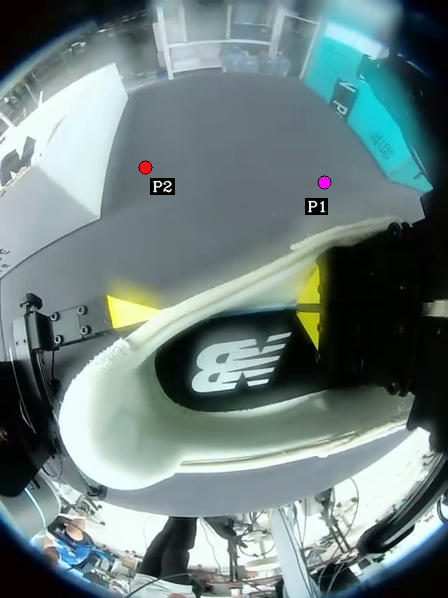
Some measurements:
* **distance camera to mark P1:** 16 centimetres.
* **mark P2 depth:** 15 centimetres.
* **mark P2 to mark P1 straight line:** 18 centimetres.
